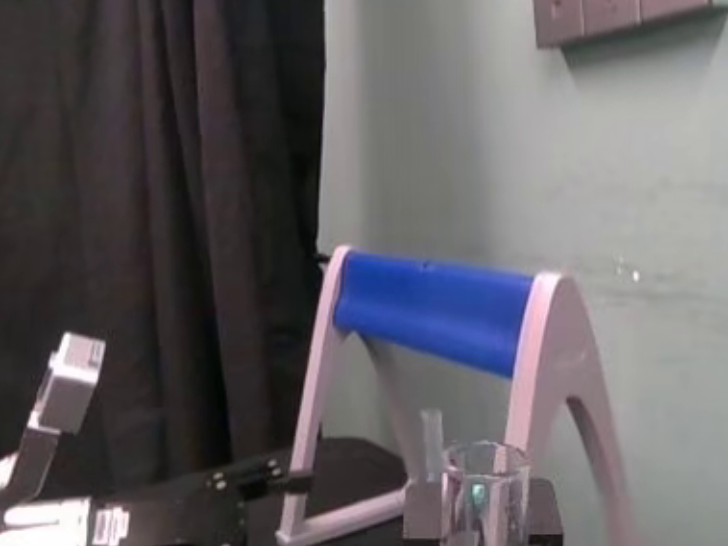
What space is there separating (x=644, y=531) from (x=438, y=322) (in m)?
0.549

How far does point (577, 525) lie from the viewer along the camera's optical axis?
3.395 ft

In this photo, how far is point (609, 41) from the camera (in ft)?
2.866

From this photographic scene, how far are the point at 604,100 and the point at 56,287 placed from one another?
0.913 meters

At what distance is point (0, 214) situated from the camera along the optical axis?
1.247 m

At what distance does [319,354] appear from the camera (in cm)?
70.6

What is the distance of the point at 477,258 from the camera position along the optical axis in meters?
1.166

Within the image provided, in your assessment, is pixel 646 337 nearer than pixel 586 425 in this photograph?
No

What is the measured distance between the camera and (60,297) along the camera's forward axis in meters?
1.288

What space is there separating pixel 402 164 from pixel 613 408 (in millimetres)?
578

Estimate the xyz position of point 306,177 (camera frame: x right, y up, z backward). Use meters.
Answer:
(-0.100, 0.169, -1.345)

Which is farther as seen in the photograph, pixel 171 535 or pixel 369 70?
pixel 369 70

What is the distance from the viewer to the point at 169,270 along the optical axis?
115.6 centimetres

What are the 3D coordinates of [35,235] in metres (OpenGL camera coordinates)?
(-0.526, 0.062, -1.266)

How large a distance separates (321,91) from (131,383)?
58.8cm

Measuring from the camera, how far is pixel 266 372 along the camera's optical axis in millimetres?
1082

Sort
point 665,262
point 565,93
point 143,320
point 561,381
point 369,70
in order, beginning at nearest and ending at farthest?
point 561,381 → point 665,262 → point 565,93 → point 143,320 → point 369,70

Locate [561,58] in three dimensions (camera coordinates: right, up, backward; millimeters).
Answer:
(255, 277, -946)

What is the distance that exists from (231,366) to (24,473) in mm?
623

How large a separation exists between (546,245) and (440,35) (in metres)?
0.388

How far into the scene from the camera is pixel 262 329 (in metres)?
1.079

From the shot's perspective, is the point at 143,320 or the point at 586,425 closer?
the point at 586,425

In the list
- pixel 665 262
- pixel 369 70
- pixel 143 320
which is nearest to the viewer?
pixel 665 262
